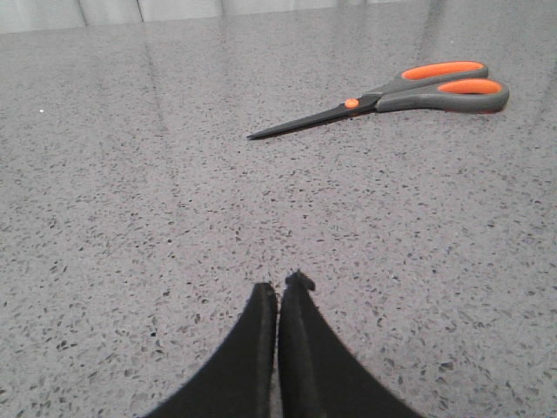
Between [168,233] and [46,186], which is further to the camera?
[46,186]

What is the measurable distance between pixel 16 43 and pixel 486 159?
1.725 ft

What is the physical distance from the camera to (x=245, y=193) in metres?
0.237

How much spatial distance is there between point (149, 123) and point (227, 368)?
0.272 meters

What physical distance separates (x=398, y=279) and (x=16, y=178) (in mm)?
229

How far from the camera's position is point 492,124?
0.945ft

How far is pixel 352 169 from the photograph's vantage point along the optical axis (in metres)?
0.252

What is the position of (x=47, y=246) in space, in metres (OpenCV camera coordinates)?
(-0.112, 0.027, 0.210)

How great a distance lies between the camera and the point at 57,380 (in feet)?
0.497

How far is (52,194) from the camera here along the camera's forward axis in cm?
24.7

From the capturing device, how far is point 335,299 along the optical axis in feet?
0.572

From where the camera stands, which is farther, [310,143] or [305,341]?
[310,143]

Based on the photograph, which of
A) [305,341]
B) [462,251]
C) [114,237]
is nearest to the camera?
[305,341]

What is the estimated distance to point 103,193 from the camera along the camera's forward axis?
0.244m

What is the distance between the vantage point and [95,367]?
0.508 ft

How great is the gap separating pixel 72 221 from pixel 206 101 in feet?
0.516

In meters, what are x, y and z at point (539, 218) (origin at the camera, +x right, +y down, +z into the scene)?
(0.125, 0.013, 0.208)

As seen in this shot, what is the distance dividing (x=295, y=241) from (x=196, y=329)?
6.2 cm

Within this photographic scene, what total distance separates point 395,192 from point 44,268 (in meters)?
0.176

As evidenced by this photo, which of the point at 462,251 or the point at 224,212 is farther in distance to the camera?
the point at 224,212

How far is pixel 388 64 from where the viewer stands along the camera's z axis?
1.292ft

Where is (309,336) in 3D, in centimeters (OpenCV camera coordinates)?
(0.6, 2.9, 8.5)

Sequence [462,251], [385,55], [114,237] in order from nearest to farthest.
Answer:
[462,251]
[114,237]
[385,55]
